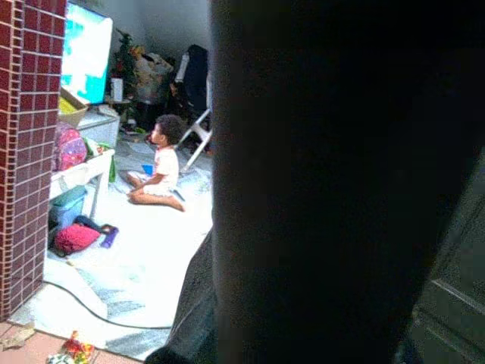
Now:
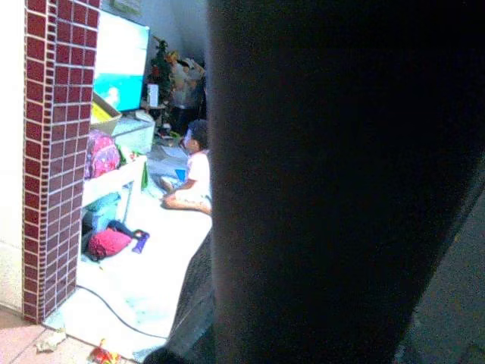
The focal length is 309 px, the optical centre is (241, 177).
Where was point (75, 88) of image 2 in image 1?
[42, 77]
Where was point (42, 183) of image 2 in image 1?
[8, 174]
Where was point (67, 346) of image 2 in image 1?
[36, 341]
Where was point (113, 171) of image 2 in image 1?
[80, 164]
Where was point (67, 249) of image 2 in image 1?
[34, 244]
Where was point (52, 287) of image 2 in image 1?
[18, 283]
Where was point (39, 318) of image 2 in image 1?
[4, 315]
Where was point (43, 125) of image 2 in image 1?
[9, 114]
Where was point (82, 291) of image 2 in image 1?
[50, 287]
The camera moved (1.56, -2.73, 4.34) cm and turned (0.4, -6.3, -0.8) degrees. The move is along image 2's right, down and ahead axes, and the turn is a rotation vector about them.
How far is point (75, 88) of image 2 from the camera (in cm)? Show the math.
Same point in image 1: (42, 77)
Lens distortion: small
With the camera's turn undone = (42, 77) rotated by (-0.4, 6.3, 0.8) degrees = (89, 83)
Parallax in x = 89 - 75 = 14 px
Pixels from centre = 89 - 241 = -152 px
Depth = (focal length · move right - pixels from centre · move ahead) / parallax = (309 · 1.56 - (-152) · 4.34) / 14 = (482.04 - (-659.68)) / 14 = 1141.72 / 14 = 81.6 cm
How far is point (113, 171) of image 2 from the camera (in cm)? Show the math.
Same point in image 1: (80, 164)
Lens distortion: small
With the camera's turn undone = (80, 164) rotated by (-0.4, 6.3, 0.8) degrees = (121, 165)
Parallax in x = 121 - 113 = 8 px, too small to triangulate
Depth ≈ 121.6 cm
